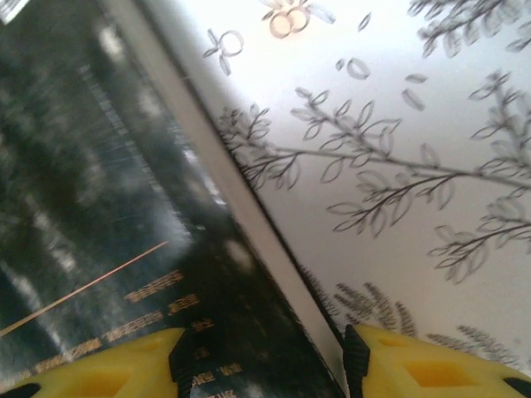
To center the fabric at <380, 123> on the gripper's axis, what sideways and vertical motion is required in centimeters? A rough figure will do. 3 right, 6 up
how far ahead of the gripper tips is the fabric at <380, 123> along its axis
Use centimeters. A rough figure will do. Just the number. 1
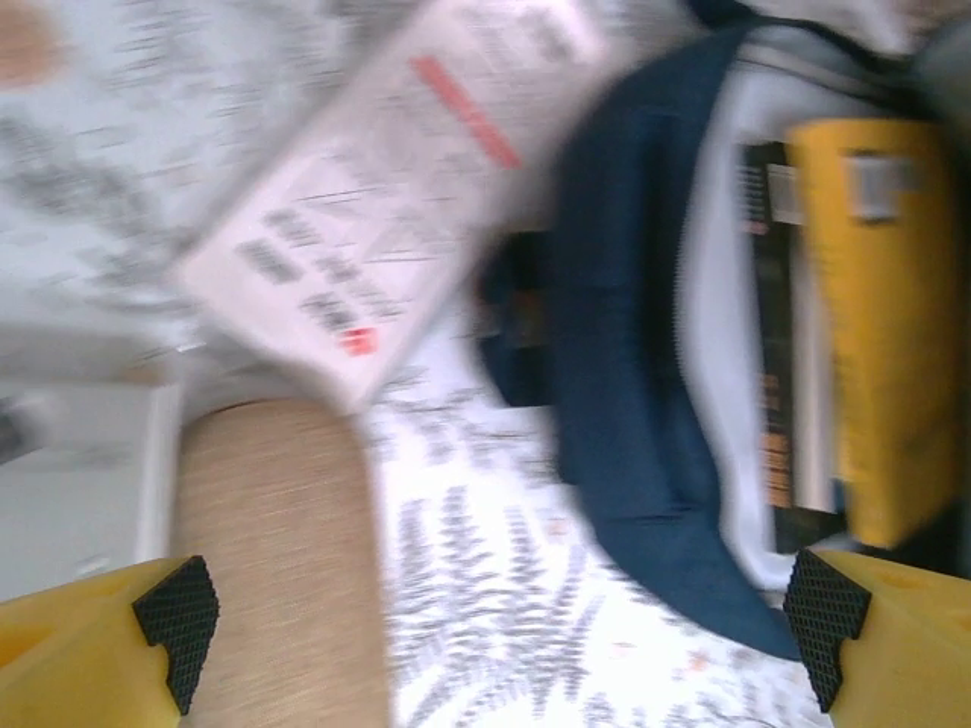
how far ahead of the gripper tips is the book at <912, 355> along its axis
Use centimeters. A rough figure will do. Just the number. 12
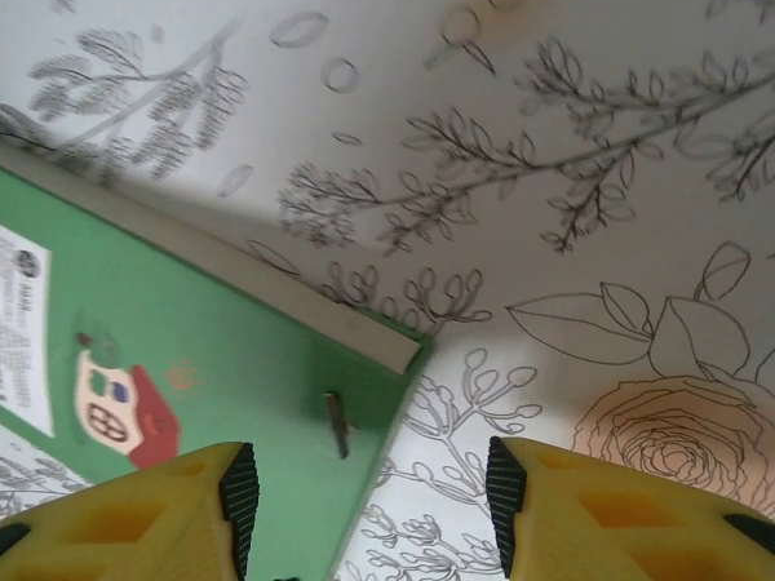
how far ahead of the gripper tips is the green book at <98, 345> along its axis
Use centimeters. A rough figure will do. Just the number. 3
